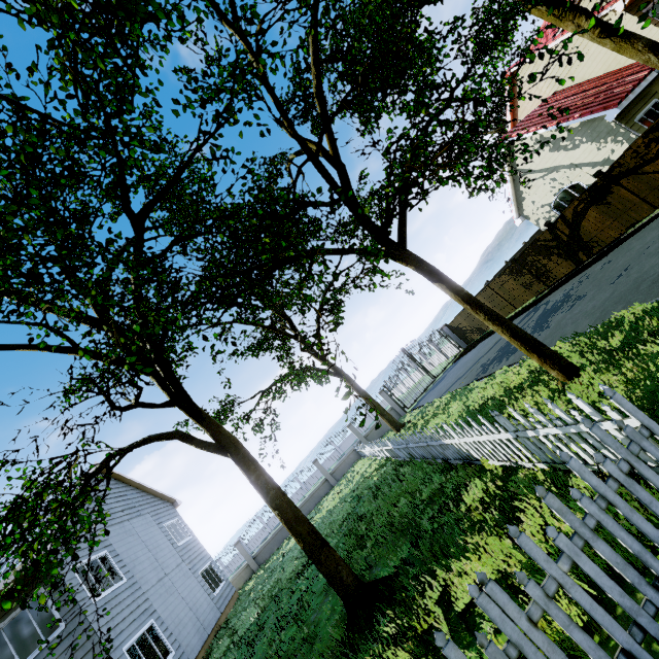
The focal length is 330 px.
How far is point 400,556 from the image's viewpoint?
6145mm

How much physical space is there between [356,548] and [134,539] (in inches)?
470

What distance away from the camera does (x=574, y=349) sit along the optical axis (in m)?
7.17

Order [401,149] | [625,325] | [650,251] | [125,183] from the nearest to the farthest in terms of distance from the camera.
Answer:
[125,183] < [401,149] < [625,325] < [650,251]

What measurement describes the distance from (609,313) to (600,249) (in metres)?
8.07

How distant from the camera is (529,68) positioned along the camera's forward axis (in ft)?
60.2

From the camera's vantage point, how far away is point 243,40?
5207 millimetres

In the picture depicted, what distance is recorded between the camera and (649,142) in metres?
10.5

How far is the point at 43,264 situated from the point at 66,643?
12330mm

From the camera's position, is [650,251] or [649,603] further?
[650,251]

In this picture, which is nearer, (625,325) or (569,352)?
(625,325)

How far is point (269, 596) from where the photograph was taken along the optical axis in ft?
38.4

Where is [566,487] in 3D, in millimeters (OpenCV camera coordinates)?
(2726, 1816, 3785)

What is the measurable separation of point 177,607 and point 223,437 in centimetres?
1219

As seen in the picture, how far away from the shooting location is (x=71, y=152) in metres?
6.30

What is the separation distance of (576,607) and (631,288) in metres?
8.13

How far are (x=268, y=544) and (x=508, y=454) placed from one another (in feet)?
66.2

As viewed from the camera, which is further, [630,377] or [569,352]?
[569,352]

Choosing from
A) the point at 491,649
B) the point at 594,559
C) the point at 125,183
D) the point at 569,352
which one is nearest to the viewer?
the point at 491,649

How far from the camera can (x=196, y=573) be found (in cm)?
1644

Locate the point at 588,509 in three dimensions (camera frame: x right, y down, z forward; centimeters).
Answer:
(199, 138, 253)

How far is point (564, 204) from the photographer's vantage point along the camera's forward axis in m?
17.0

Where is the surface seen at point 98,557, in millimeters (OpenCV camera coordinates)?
(-8446, 8333, 12039)
